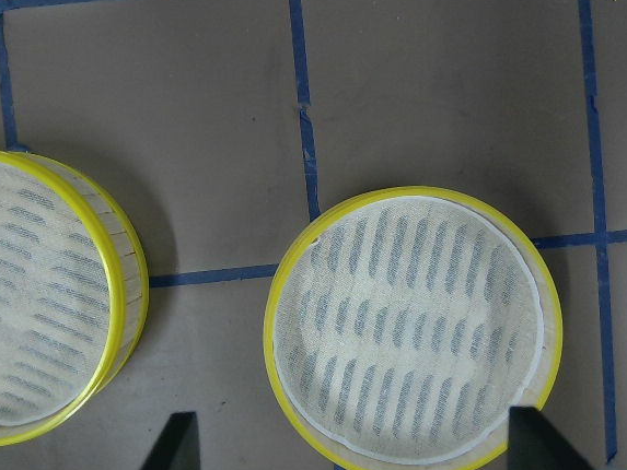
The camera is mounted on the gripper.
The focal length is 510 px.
1. In three-dimensional space, how far apart are the spot at pixel (456, 263) and the spot at pixel (600, 318)? No need to be exact.
14 centimeters
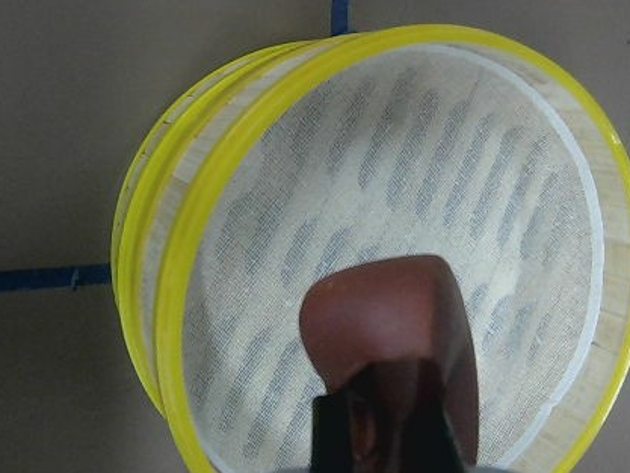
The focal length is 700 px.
2. In three-dimensional space, how far apart are the spot at pixel (91, 355) and the spot at pixel (307, 68)? No need to be exact.
20 centimeters
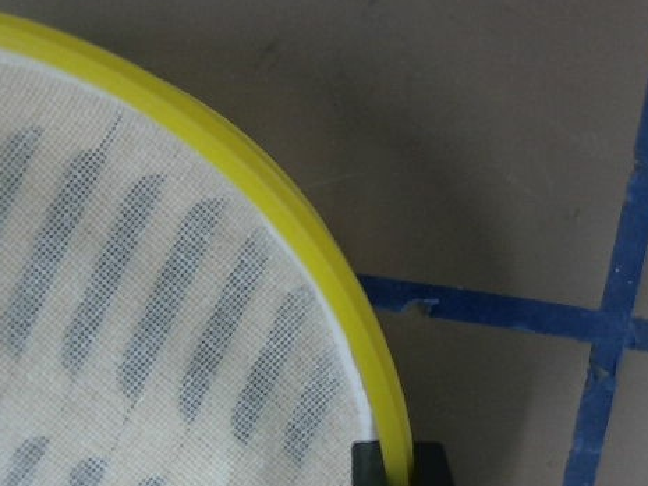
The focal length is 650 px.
3. In three-dimensional space, how far apart are the spot at pixel (91, 270) and the spot at pixel (580, 478)? No need to be exact.
16 centimeters
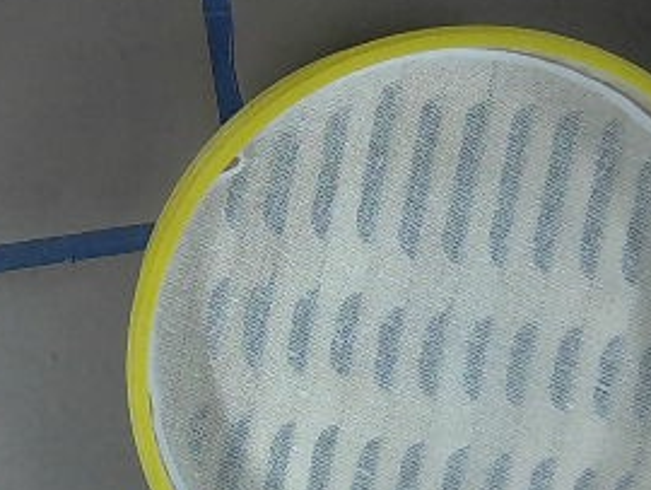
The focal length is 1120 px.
4. In three-dimensional space, how far apart are the spot at pixel (562, 343) and the spot at pixel (529, 276)? No need to be exact.
3 centimeters
